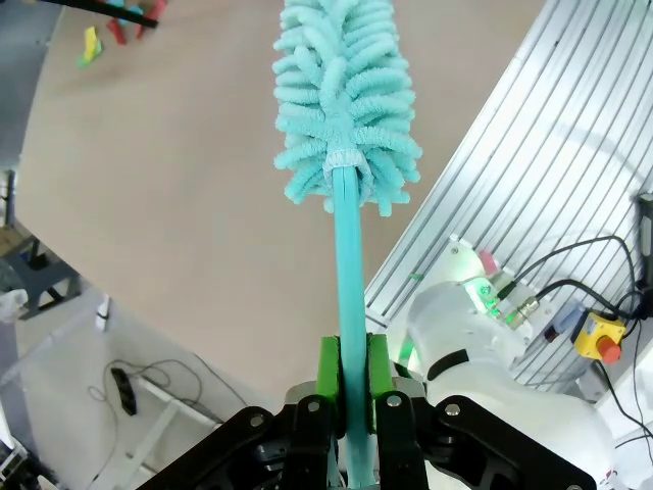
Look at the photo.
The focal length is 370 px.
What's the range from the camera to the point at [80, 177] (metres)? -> 0.454 m.
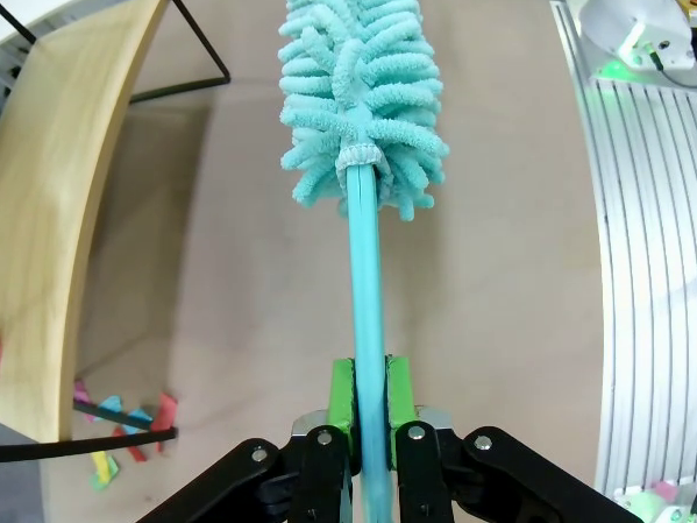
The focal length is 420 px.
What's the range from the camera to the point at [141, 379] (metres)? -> 0.392 m.
